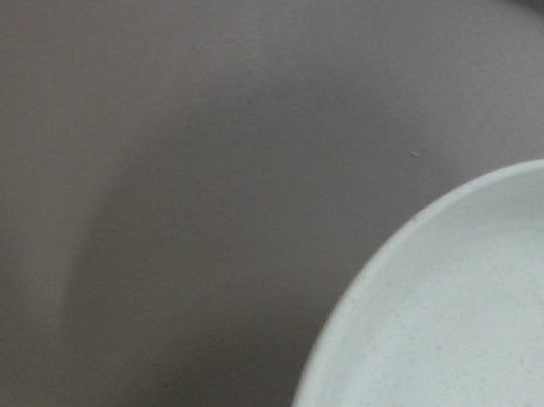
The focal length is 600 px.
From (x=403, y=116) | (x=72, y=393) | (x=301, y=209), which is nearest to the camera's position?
(x=72, y=393)

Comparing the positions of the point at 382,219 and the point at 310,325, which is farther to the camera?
the point at 382,219

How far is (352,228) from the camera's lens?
0.250m

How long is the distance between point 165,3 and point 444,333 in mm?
150

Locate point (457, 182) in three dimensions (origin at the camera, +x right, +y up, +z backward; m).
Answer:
(0.084, 0.010, -0.280)

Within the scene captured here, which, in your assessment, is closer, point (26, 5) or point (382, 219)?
point (26, 5)

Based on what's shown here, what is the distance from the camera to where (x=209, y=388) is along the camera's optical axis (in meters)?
0.215

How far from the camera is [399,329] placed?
0.188m

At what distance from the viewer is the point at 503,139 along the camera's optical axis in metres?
0.296

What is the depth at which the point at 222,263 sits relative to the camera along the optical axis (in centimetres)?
22.1

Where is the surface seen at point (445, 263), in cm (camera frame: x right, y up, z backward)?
(5.4, -1.9, -19.3)

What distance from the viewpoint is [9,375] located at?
0.599 ft

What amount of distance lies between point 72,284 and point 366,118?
13.8 centimetres

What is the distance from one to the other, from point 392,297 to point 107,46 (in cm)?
12.7

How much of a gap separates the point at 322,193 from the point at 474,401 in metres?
0.094

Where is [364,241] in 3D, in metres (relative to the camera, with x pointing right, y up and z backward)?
(0.038, -0.016, -0.253)

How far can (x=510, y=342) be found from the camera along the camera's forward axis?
8.05 inches

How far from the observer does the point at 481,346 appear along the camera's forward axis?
20.0 cm

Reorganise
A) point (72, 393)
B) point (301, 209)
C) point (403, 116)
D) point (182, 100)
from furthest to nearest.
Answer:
point (403, 116) > point (301, 209) > point (182, 100) > point (72, 393)

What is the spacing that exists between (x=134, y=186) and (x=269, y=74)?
0.071 metres

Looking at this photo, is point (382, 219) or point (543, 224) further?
point (382, 219)

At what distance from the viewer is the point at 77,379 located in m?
0.192

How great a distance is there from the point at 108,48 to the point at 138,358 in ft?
0.352
